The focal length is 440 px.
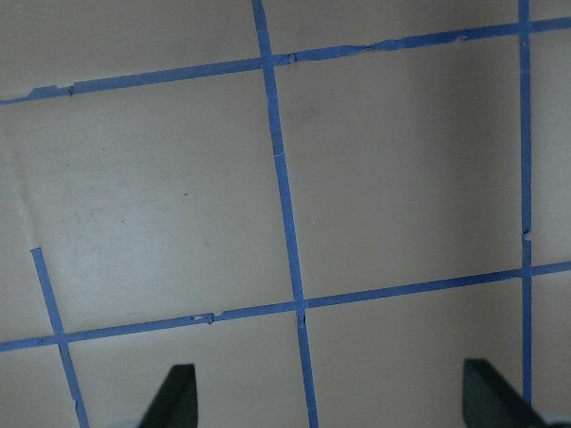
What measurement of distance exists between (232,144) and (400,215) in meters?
0.180

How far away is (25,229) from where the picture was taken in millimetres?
429

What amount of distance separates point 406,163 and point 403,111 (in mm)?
50

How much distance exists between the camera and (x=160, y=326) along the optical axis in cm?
45.7

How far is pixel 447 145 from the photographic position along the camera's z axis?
422 millimetres

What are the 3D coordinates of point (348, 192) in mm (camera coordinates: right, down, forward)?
(62, -21, 430)

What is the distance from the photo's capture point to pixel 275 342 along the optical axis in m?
0.466

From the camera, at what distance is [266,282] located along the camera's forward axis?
0.450 meters

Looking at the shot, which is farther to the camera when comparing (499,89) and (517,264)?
(517,264)

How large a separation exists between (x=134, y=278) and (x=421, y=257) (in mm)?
291

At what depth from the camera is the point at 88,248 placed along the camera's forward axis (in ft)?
1.430

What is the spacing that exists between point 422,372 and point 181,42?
416mm

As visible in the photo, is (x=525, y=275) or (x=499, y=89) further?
(x=525, y=275)

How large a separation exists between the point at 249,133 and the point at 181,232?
11.8cm

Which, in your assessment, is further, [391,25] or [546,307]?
[546,307]

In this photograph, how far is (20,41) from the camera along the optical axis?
390 mm

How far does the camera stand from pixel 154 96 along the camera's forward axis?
40.4 centimetres

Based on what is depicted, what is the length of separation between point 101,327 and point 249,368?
158 mm

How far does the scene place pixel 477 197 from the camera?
0.435m

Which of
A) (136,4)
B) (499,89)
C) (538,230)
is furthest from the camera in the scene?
(538,230)

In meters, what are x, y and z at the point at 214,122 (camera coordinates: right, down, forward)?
(-0.066, -0.086, 0.411)

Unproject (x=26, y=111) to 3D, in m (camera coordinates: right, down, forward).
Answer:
(-0.236, -0.093, 0.404)

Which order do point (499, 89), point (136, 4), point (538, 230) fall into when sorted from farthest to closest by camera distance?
point (538, 230), point (499, 89), point (136, 4)
